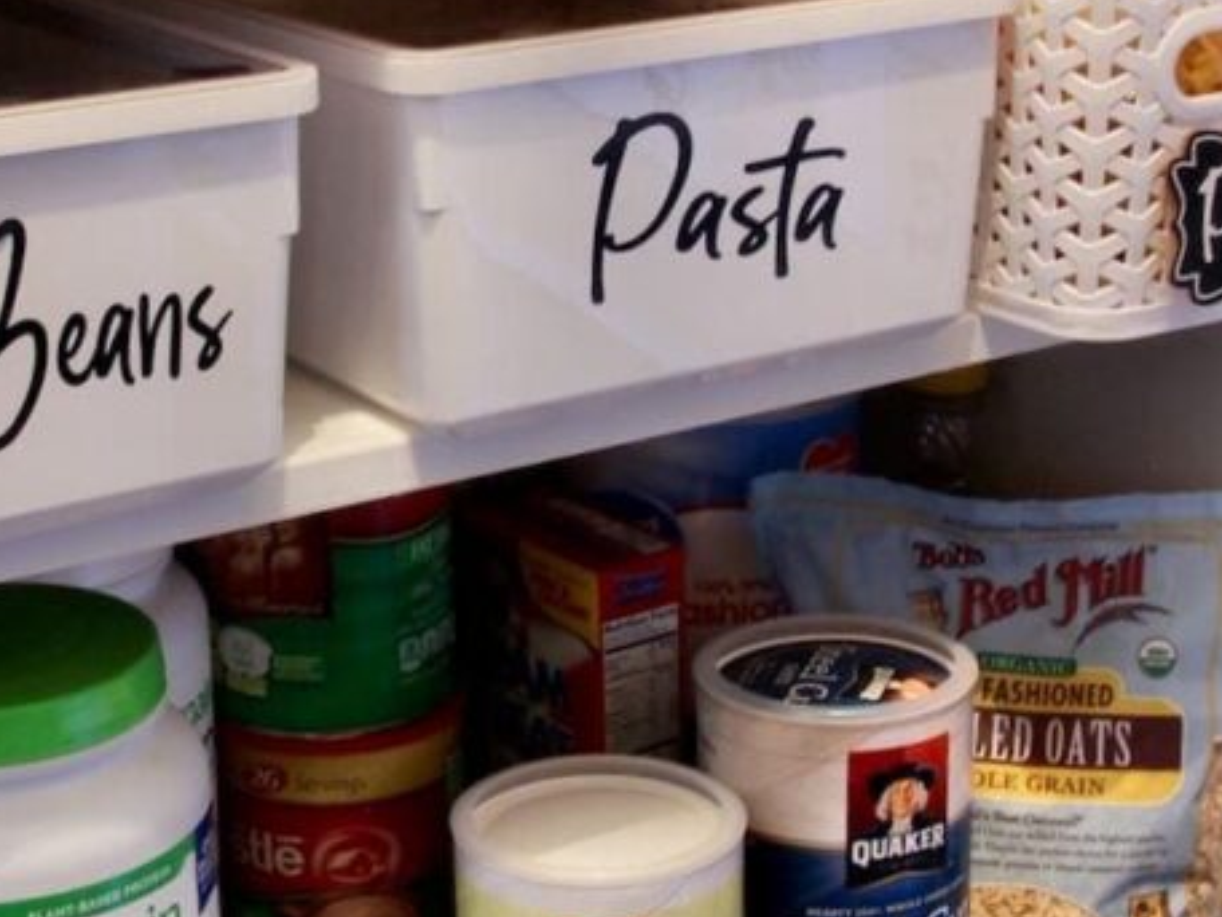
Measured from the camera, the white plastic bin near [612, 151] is 4.2 ft away.
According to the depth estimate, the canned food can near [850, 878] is 4.6 ft from the camera.
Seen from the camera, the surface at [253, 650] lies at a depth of 4.8 ft.
